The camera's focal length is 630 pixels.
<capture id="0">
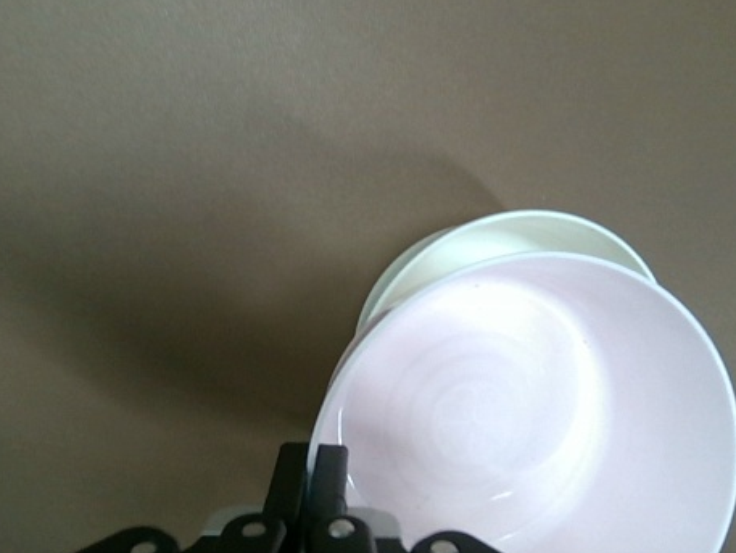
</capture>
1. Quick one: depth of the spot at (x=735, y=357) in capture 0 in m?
0.284 m
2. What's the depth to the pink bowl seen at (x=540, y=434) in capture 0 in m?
0.199 m
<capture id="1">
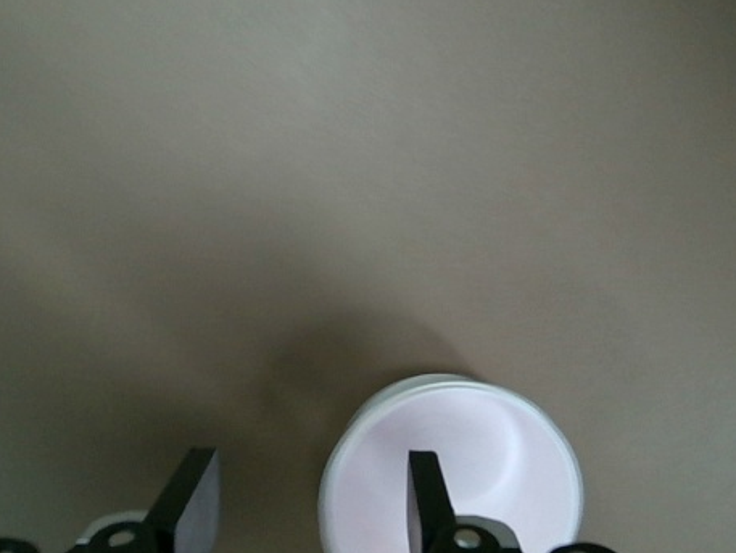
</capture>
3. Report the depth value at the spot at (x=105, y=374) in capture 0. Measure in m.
0.222 m
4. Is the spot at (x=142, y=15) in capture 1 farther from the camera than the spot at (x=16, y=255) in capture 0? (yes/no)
yes
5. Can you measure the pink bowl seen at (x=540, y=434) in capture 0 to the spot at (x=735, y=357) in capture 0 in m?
0.139 m
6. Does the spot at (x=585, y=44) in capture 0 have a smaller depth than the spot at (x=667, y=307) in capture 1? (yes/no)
yes
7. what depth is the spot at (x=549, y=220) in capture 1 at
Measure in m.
0.321 m
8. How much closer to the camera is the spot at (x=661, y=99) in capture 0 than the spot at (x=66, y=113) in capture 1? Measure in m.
0.045 m
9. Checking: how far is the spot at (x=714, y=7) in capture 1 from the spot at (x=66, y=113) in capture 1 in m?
0.323 m
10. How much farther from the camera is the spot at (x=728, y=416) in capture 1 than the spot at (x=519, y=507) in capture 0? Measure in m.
0.152 m
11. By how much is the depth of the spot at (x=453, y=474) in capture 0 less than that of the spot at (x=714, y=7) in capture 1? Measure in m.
0.110 m
